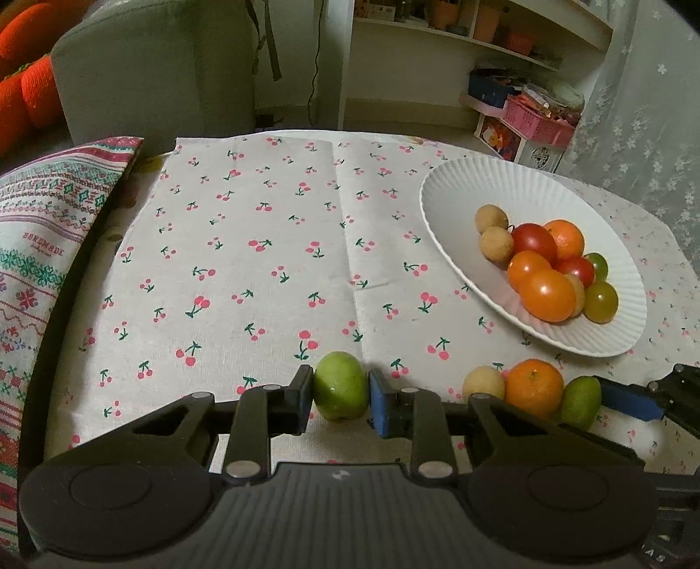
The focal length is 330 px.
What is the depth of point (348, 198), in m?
0.271
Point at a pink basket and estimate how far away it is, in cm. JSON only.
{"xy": [540, 118], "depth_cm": 83.5}
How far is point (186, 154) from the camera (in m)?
0.296
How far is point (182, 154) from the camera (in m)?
0.297
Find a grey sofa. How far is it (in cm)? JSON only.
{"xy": [153, 75], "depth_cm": 23.7}
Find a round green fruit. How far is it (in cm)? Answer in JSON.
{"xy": [340, 391], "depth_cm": 13.4}
